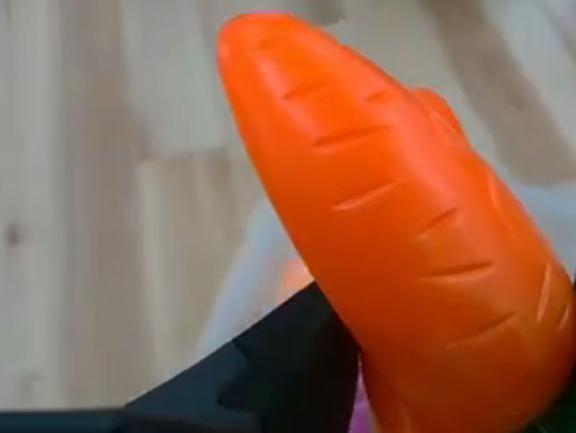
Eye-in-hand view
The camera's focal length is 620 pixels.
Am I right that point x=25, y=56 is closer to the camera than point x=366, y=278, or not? No.
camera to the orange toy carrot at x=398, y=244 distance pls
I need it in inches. 3.1 in.
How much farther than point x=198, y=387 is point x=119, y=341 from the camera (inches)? 8.4 in.
